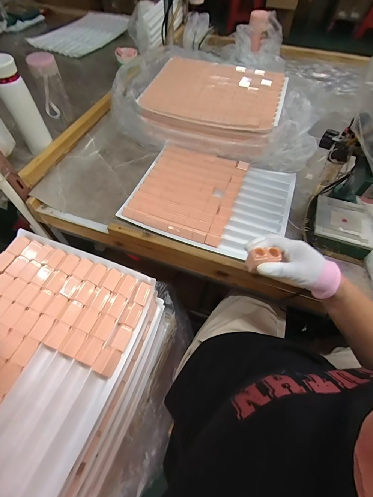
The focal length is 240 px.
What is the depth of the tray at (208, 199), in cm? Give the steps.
Opposite edges: (131, 194), (286, 229)
Actual span ≈ 41.0 cm
Apparent span = √((286 − 131)² + (229 − 194)²) = 159 px
Distance from the camera = focal length × actual span ÷ apparent span = 240 × 41.0 ÷ 159 = 61.9 cm
